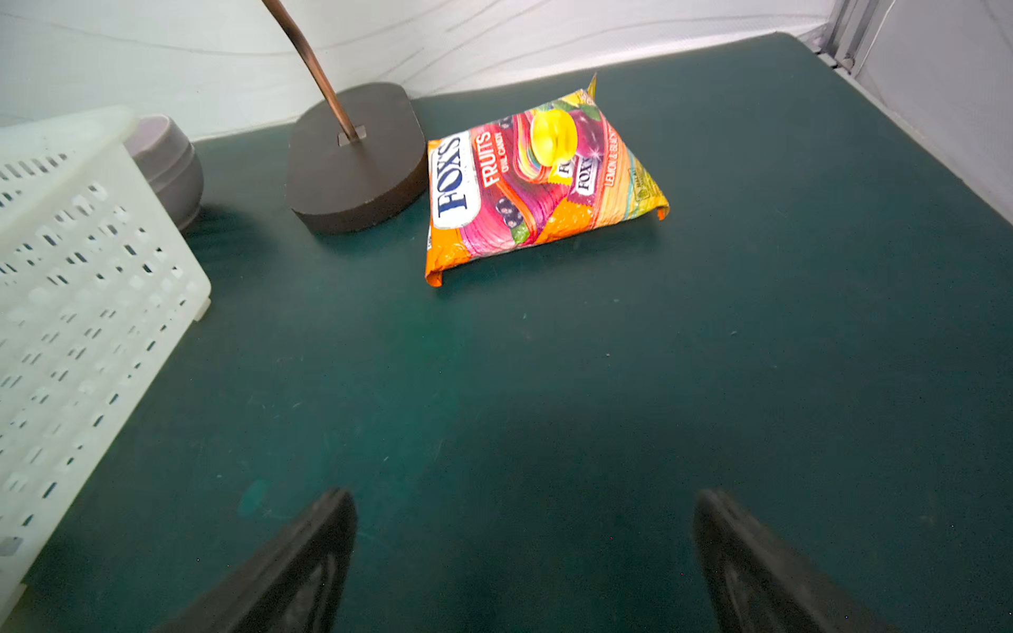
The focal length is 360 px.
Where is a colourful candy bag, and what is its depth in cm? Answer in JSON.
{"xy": [540, 176], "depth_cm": 23.1}
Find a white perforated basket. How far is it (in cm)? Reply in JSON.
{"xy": [103, 280], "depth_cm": 18.7}
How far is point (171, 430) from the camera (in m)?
0.20
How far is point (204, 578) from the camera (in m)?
0.15
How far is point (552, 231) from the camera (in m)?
0.22
